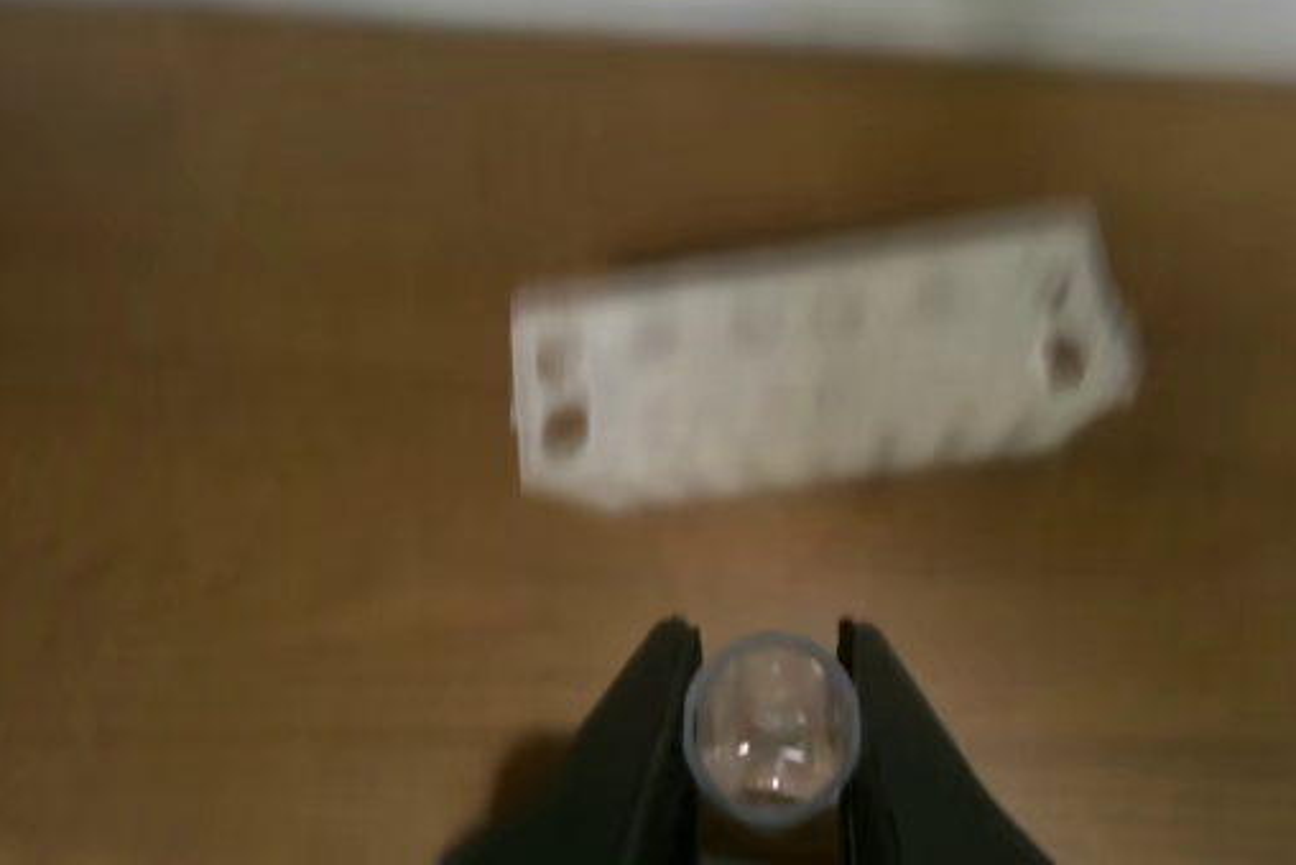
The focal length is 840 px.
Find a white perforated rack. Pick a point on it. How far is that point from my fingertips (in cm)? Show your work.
Where the fingertips would meet: pixel (774, 661), depth ≈ 9.8 cm
White perforated rack: pixel (919, 345), depth ≈ 35.5 cm
Ahead = object depth − fingertip depth = 35.5 − 9.8 = 25.7 cm
Right of the fingertips ≈ 6.3 cm
Down from the fingertips ≈ -5.8 cm
Total distance = √(ahead² + right² + down²) = √(25.7² + 6.3² + (-5.8)²) = 27.1 cm
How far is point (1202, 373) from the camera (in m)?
0.340
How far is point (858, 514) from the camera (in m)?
0.340
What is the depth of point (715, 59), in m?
0.403
